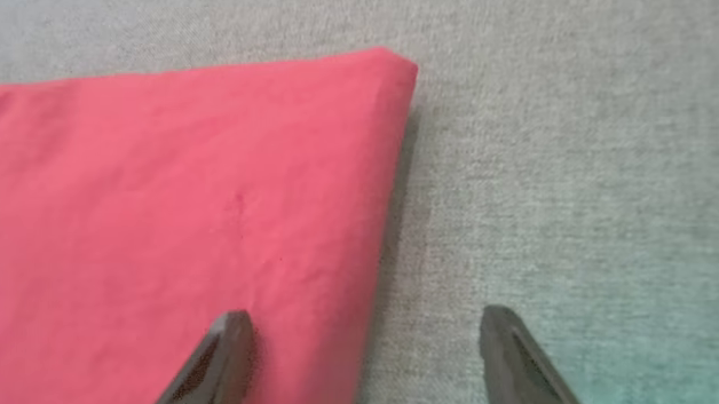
> Work out how far point <616, 398> is from the red cloth at <81, 283>. Not visible? Then just say "missing".
4.4 inches
> Let me know the depth of point <578, 230>.
4.6 inches
